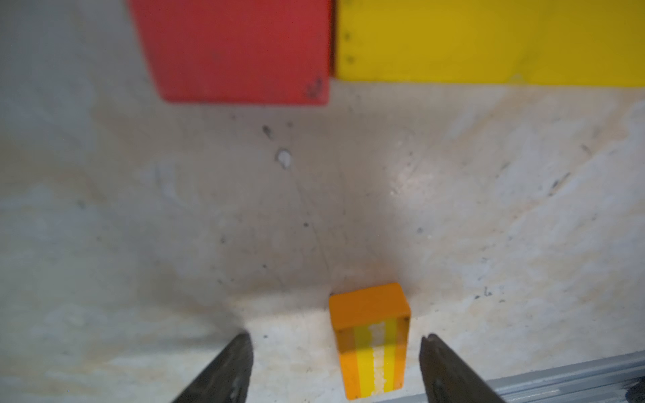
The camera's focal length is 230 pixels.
Along the viewing direction, how far away is the spot at pixel 511,158? Roughly is fine. Tell me briefly.
Answer: Around 7 cm.
Guess how far the spot at pixel 225,342 is from the lens. Roughly is fine. Answer in a sentence.
Answer: The depth is 9 cm.
What depth does the camera see the spot at pixel 566,238 at? Roughly is fine. Tell me briefly.
Answer: 9 cm, roughly.
I'm checking: the spot at pixel 158,242 further than 13 cm from the camera? (yes/no)
Answer: No
Taking the spot at pixel 339,139 as the reference, how far behind it is the spot at pixel 458,311 in depth? Roughly is fine. Answer in a sentence.
Answer: I'd say 5 cm.
